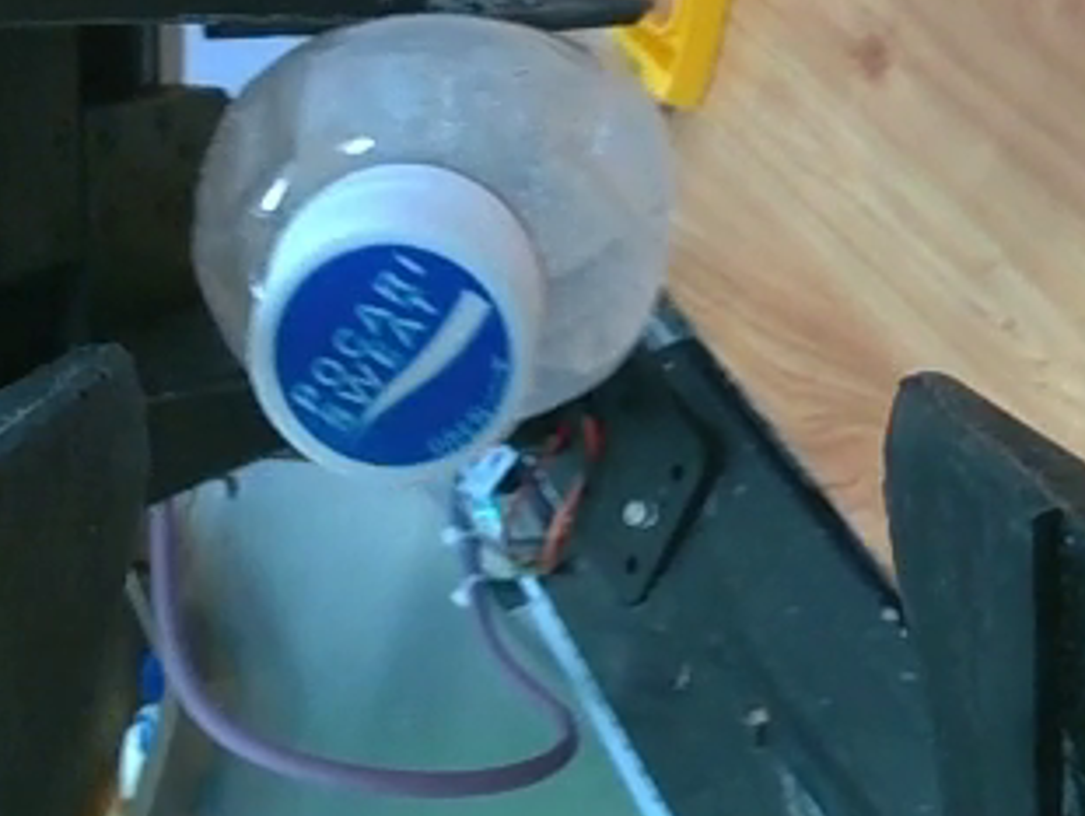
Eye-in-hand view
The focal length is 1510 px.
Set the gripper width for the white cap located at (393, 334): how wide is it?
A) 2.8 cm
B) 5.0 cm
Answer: A
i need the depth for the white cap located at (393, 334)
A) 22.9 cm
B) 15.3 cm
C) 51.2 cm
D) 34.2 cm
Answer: B
